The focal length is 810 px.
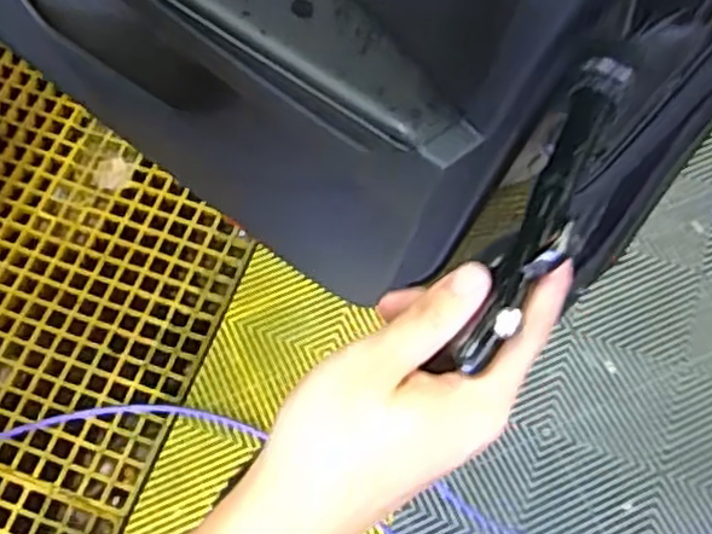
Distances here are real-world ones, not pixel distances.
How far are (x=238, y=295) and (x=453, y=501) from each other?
1.711ft

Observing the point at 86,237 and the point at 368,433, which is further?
the point at 86,237

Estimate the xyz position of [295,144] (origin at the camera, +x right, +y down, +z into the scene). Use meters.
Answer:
(-0.052, -0.105, 0.695)

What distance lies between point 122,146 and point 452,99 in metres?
1.159

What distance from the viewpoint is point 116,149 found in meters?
1.603

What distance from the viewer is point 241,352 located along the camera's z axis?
1.426 metres

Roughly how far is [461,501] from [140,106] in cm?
79.4

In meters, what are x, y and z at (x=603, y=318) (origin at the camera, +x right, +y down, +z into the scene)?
(0.449, 0.093, 1.477)

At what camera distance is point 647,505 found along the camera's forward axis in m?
1.335

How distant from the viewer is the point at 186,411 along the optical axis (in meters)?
1.377

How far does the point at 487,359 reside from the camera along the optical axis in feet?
1.063

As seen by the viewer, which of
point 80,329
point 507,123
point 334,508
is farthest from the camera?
point 80,329

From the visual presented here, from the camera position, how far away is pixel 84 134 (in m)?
1.609

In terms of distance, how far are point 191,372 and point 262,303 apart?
17.5 centimetres

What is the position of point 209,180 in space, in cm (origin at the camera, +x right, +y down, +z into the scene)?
(-17.0, -10.0, 94.2)

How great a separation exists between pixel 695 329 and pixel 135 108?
1064mm

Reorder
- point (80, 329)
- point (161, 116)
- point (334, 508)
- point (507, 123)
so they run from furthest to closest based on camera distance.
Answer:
point (80, 329) > point (161, 116) > point (507, 123) > point (334, 508)

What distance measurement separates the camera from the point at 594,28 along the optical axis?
1.563ft

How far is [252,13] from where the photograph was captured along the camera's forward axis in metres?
0.628

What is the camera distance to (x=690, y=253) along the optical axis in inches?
61.22

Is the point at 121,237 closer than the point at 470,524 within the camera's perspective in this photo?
No

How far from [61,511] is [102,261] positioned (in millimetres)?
450
